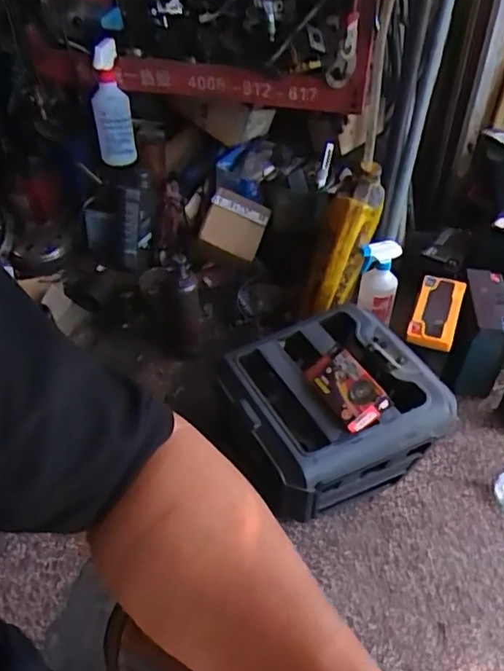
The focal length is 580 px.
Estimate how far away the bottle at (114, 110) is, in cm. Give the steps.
Edge pixels: (100, 41), (122, 168)
Real span ≈ 25.0 cm
Span in pixels = √((122 - 100)² + (168 - 41)²) = 129 px
Distance = focal length · real span / span in pixels = 580 · 25.0 / 129 = 112.4 cm
